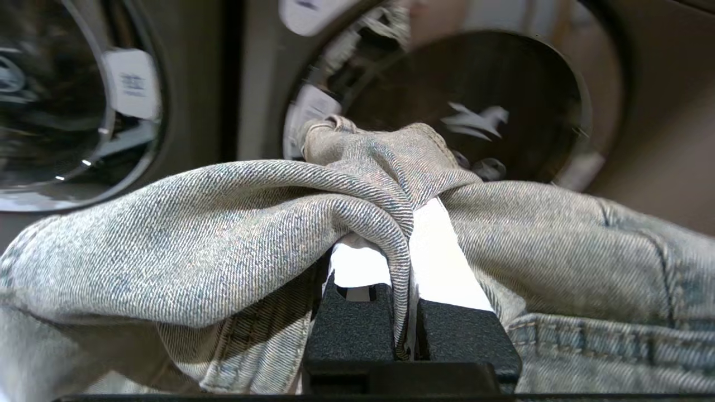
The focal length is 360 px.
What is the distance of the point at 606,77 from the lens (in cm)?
49.3

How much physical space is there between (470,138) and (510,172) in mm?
122

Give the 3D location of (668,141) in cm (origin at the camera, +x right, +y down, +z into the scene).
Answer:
(49.4, -9.9, 57.7)

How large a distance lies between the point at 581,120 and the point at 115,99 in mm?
671

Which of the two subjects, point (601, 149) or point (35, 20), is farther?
point (601, 149)

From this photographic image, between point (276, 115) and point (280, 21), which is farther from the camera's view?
point (276, 115)

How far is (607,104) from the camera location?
52.4 cm

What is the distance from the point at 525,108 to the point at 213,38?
0.45 meters

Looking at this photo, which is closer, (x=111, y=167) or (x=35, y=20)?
(x=35, y=20)

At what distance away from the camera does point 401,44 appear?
44.2 cm

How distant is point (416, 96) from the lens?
1.645 feet

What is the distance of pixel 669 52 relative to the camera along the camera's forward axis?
1.527ft

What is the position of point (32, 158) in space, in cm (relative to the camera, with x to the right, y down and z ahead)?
(-49.6, -6.7, 54.2)

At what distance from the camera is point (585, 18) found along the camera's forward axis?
1.413 feet

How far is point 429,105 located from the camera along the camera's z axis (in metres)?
0.52

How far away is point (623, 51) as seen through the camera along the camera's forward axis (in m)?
0.46

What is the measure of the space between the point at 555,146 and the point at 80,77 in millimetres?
708

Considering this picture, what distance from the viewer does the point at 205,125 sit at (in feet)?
1.83

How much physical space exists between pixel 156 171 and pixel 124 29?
23.1 centimetres

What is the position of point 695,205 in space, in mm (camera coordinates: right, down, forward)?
(624, 4, 674)

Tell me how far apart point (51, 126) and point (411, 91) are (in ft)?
1.69
